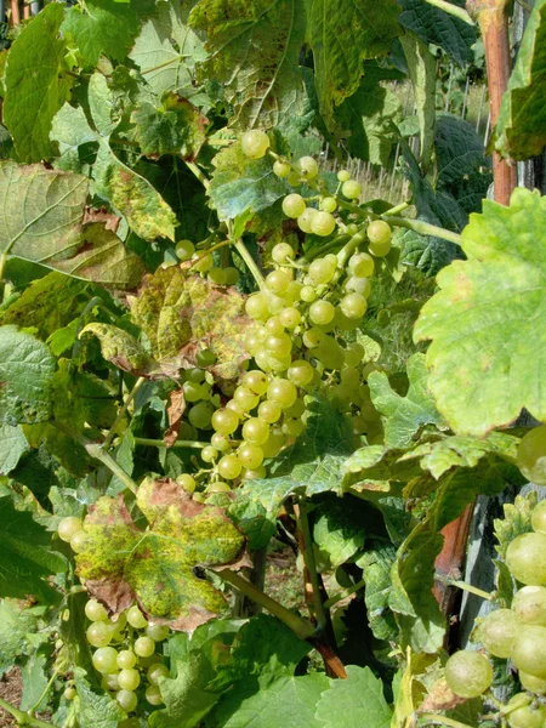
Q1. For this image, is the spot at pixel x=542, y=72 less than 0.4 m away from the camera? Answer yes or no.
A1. No.

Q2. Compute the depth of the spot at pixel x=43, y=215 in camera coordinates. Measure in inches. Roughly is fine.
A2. Roughly 27 in.

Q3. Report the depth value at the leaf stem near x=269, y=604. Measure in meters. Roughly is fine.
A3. Roughly 0.65 m.

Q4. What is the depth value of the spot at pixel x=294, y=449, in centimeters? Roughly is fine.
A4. Roughly 63 cm.

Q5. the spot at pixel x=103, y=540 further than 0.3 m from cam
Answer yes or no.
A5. Yes.

